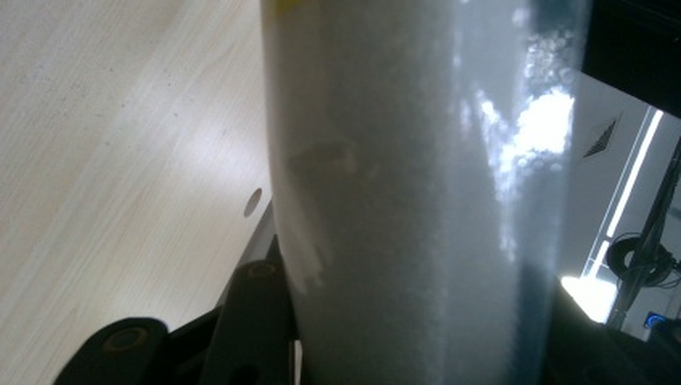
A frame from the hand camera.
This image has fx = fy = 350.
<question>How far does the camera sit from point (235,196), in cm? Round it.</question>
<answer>It's about 45 cm away.</answer>
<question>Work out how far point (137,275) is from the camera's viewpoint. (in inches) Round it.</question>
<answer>I'd say 12 in.</answer>
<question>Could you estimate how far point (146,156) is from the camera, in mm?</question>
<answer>The depth is 245 mm.</answer>
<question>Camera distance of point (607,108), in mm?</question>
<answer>That's 2419 mm.</answer>
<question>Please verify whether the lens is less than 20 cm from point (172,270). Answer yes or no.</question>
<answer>No</answer>
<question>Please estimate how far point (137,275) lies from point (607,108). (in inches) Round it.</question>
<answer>Best guess: 119 in.</answer>
